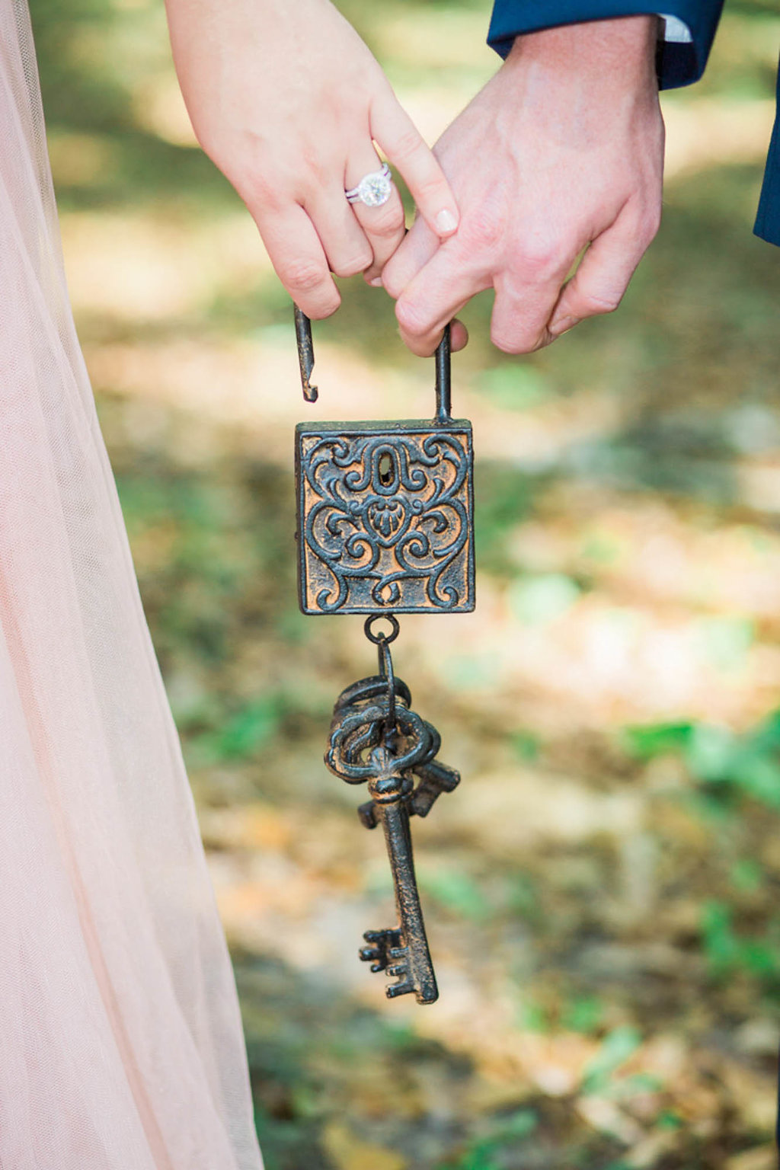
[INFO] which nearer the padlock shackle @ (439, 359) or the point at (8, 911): the point at (8, 911)
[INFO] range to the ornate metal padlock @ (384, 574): 87 centimetres
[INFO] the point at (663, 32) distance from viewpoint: 79 centimetres
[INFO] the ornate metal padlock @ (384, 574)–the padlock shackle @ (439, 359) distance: 11 centimetres
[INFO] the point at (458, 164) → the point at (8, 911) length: 38 centimetres
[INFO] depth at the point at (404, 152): 79 centimetres
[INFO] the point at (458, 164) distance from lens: 81 centimetres
